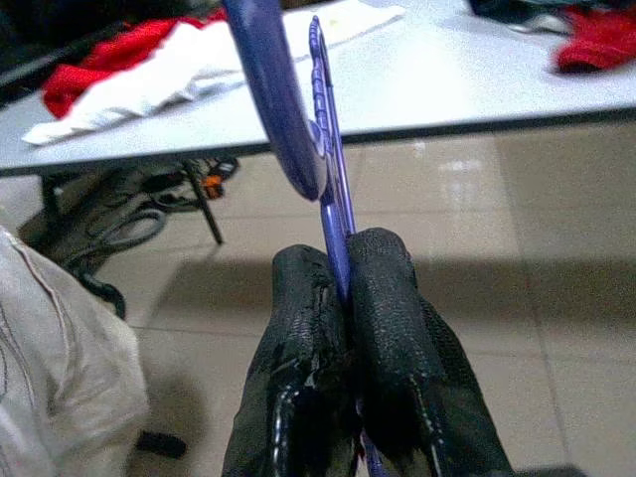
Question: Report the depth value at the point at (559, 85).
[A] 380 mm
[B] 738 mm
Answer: A

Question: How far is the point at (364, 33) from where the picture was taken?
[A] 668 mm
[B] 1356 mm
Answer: A

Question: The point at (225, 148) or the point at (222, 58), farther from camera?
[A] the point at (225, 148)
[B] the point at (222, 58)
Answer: B

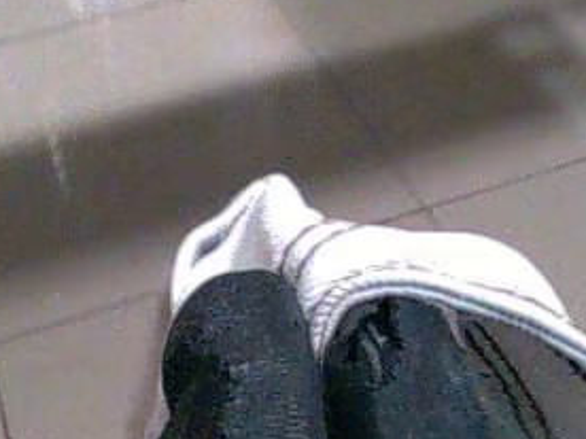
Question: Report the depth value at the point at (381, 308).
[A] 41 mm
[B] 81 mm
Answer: B

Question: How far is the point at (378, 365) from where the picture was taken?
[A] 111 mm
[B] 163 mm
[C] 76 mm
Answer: C

